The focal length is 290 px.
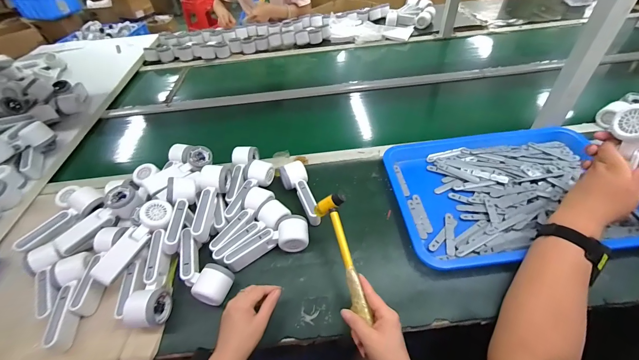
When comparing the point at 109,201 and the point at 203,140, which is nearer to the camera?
the point at 109,201

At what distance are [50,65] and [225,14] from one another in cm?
76.0

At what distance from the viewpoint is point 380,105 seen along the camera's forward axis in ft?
5.764

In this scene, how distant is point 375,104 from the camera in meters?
1.778

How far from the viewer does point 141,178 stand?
0.683 m

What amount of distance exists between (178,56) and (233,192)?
960mm

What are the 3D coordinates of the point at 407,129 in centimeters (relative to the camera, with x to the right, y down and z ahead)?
(53.7, -31.0, 175.6)

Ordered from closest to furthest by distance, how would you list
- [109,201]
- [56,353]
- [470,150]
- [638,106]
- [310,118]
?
1. [638,106]
2. [56,353]
3. [109,201]
4. [470,150]
5. [310,118]

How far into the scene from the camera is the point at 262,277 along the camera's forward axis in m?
0.553

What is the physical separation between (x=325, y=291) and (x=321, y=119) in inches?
45.70

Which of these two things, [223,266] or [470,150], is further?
[470,150]

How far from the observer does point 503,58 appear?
6.219 feet

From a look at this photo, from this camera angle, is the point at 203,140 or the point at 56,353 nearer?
the point at 56,353

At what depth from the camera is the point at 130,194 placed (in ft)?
2.040

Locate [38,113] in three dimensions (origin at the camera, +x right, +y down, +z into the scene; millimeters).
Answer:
(-853, -200, 876)

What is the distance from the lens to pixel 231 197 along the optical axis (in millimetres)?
642

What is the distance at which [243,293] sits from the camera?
0.457 metres

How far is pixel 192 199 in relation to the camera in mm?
617

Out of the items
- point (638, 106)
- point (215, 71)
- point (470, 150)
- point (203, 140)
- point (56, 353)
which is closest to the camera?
point (638, 106)

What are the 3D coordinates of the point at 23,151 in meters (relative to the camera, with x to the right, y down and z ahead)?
(-0.762, -0.072, 0.743)

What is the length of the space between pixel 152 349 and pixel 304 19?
1.433 m

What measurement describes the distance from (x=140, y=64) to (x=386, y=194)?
1238 millimetres

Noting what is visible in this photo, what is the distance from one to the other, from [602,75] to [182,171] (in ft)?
6.035
